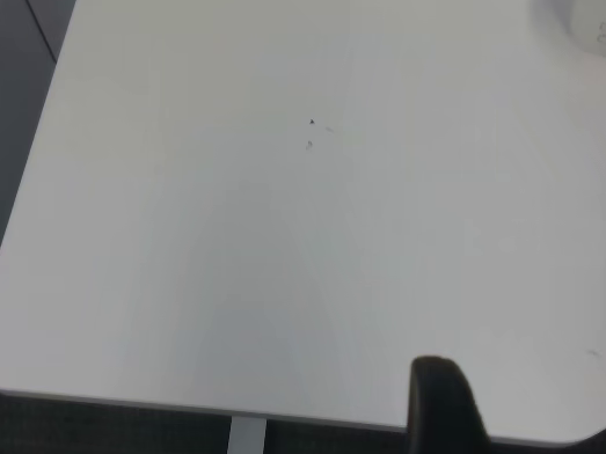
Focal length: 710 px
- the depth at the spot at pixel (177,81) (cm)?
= 60.7
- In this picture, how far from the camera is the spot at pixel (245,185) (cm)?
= 55.9
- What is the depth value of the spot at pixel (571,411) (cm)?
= 47.2
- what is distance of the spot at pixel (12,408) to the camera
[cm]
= 142.7
